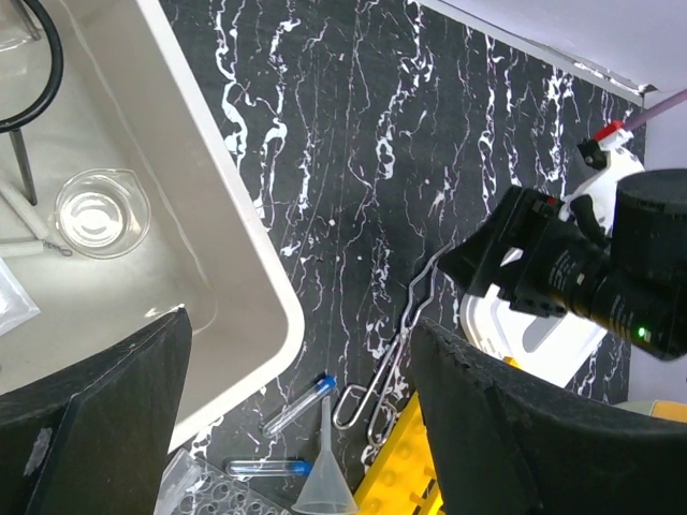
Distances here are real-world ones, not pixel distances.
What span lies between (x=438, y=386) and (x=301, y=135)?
36.2 centimetres

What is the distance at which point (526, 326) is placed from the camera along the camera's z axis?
61.1cm

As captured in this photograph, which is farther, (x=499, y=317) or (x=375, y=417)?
(x=499, y=317)

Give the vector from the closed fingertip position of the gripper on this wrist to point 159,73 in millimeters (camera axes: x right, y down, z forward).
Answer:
(-83, -118, 93)

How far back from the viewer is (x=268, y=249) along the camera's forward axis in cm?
26.5

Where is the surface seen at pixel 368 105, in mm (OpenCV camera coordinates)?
(25, -157, 484)

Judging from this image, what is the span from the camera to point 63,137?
1.059ft

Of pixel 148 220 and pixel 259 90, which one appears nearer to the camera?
pixel 148 220

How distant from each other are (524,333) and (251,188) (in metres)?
0.40

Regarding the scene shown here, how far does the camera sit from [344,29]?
465 millimetres

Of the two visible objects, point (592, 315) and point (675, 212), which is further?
point (592, 315)

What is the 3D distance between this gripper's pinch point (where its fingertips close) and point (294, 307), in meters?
0.13

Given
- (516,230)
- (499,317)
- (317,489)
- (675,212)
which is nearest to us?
(675,212)

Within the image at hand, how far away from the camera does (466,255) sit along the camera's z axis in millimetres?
437

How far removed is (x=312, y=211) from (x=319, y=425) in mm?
211

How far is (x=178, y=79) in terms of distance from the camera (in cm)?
23.3

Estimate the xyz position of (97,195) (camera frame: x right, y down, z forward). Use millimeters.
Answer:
(-186, -47, 336)

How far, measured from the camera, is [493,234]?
16.01 inches

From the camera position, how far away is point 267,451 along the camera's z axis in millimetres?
426

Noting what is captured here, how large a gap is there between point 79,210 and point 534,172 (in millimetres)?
552

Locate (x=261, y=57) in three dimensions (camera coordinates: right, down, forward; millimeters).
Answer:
(-75, -181, 416)

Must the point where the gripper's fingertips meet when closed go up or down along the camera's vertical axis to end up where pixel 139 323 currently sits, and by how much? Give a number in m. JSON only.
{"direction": "down", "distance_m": 0.033}

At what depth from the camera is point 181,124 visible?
252mm

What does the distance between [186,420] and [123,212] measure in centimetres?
18.4

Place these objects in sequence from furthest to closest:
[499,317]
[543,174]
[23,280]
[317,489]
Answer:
[543,174] → [499,317] → [317,489] → [23,280]

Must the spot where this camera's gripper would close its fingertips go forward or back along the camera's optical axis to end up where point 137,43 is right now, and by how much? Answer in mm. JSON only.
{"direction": "forward", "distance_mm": 94}

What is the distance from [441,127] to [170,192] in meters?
0.34
